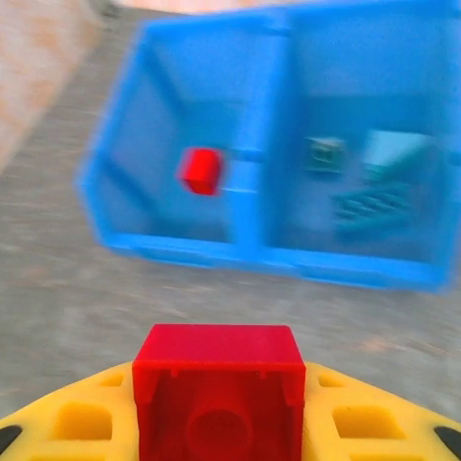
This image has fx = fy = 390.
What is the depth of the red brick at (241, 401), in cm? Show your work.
Actual span ≈ 3.0 cm
Opposite edges: (136, 401), (303, 401)
Apparent span = 303 - 136 = 167 px
Distance = focal length · actual span / apparent span = 390 · 3.0 / 167 = 7.0 cm
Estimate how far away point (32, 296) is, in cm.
44.7
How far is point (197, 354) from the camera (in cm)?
7.2
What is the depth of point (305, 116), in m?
0.433
